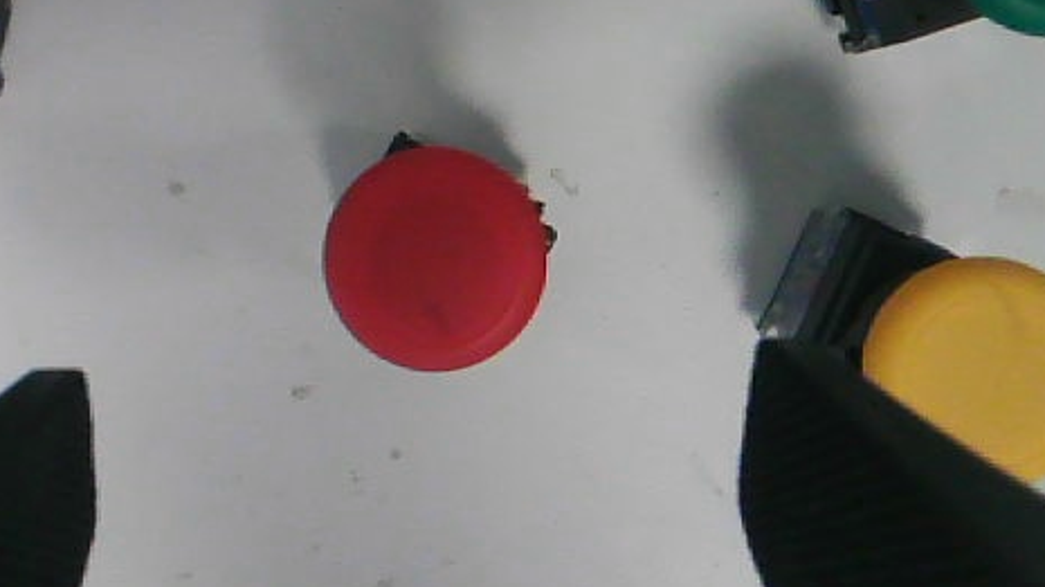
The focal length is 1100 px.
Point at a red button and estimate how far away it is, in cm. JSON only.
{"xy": [437, 248], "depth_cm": 19.3}
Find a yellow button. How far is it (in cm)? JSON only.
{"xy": [980, 342], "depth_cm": 18.3}
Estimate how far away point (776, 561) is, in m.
0.10
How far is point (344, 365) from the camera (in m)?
0.26
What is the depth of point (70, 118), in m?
0.27
